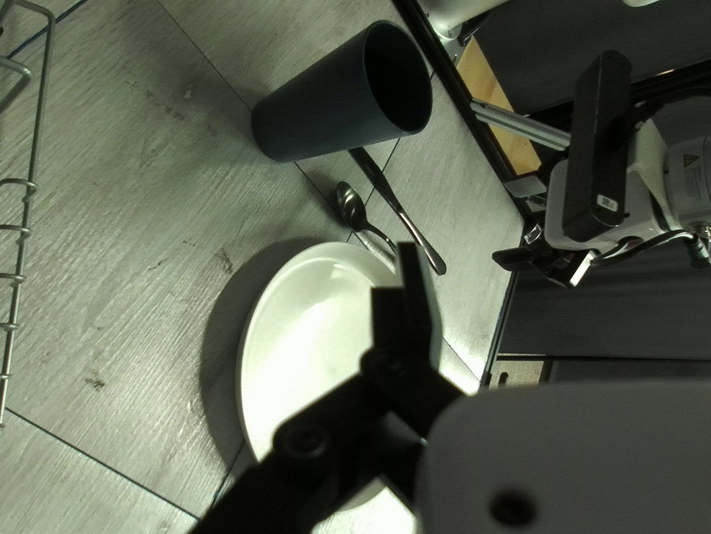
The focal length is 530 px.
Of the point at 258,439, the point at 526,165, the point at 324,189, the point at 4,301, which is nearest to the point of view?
the point at 4,301

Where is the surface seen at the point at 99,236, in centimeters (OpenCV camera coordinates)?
(-18.2, -2.2, 38.2)

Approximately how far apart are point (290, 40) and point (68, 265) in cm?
32.2

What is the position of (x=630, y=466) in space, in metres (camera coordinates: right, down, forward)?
(0.036, 0.026, 0.069)

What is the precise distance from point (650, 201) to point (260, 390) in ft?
1.169

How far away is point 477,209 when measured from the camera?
2.593ft

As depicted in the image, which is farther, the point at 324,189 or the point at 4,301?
the point at 324,189

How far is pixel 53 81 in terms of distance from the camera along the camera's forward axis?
37.2 centimetres

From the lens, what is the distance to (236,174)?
47.7 cm

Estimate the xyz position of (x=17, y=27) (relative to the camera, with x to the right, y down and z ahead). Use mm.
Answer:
(-227, -160, 358)

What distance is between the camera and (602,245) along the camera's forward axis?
470 mm

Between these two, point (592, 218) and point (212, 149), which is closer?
point (592, 218)

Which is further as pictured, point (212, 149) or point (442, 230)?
point (442, 230)

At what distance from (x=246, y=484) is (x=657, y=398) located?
0.219ft

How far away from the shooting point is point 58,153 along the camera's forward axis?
14.50 inches

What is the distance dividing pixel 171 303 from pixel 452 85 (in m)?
0.527

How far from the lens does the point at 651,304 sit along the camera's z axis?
1687 millimetres

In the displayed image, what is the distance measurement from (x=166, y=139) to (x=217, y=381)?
0.200 m

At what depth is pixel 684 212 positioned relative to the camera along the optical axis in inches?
16.47

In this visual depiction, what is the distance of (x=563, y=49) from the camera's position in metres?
1.209

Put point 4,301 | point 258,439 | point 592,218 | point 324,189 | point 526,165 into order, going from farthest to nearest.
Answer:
point 526,165 > point 324,189 > point 258,439 > point 592,218 > point 4,301

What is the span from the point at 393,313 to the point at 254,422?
35.8 cm

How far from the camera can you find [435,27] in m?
0.731
